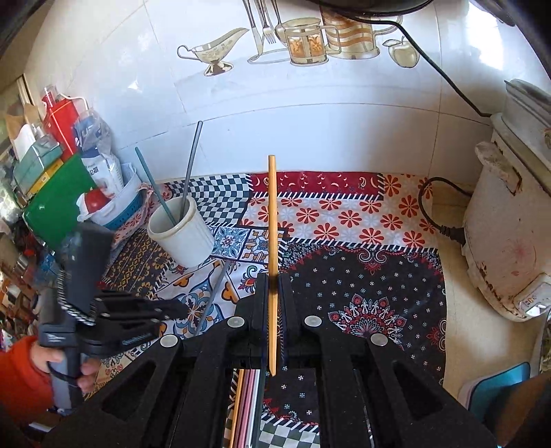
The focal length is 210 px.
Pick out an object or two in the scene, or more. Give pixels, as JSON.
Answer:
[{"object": "worktop", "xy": [458, 221]}, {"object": "yellow chopstick", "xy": [272, 221]}]

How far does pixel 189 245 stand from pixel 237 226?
0.338 ft

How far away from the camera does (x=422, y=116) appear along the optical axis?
227mm

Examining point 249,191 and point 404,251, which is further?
point 249,191

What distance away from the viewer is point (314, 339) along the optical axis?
71mm

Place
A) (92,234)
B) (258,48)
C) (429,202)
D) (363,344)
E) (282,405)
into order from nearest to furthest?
(363,344)
(92,234)
(282,405)
(258,48)
(429,202)

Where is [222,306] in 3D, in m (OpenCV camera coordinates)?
(-0.067, 0.113, 0.287)

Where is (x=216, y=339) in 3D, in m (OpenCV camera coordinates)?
(-0.019, 0.041, 0.068)

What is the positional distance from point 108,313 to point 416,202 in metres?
0.452

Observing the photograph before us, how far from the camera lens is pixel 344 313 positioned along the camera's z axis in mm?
241

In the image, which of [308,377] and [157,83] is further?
[157,83]

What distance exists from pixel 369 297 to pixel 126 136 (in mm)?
627

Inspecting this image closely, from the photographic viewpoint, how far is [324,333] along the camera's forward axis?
70 millimetres

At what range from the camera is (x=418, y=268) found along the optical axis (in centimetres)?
24.8

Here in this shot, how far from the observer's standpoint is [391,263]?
10.43 inches

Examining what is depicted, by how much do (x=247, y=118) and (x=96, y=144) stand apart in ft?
1.134

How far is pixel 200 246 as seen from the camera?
332 mm

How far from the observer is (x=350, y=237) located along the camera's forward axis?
31.4cm
